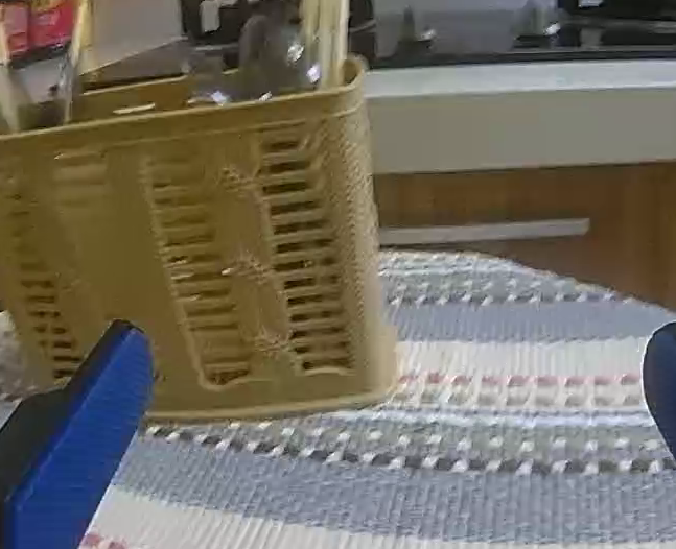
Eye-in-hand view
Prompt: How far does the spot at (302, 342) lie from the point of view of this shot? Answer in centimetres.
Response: 27.9cm

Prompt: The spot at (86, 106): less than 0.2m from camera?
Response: no

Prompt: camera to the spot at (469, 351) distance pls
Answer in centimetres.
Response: 31.7cm

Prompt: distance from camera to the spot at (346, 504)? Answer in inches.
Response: 9.6in

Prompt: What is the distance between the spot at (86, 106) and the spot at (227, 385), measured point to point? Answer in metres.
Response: 0.152m

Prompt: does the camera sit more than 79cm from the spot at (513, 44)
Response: no

